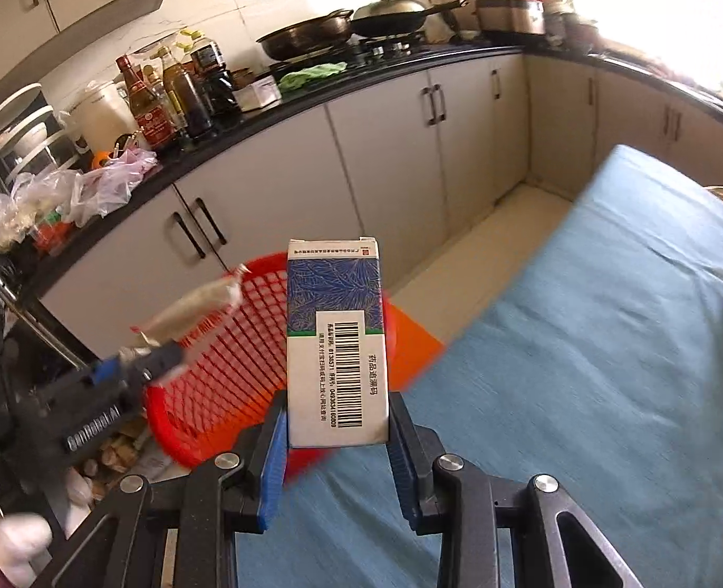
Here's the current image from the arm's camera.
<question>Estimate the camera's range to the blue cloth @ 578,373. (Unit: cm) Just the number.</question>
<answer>16</answer>
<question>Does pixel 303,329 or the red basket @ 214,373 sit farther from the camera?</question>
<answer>red basket @ 214,373</answer>
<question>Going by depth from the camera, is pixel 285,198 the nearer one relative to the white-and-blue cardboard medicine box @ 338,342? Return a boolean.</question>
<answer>false</answer>
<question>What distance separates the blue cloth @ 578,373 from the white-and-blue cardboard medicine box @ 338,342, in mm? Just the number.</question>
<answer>154</answer>
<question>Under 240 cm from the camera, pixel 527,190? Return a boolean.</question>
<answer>true</answer>
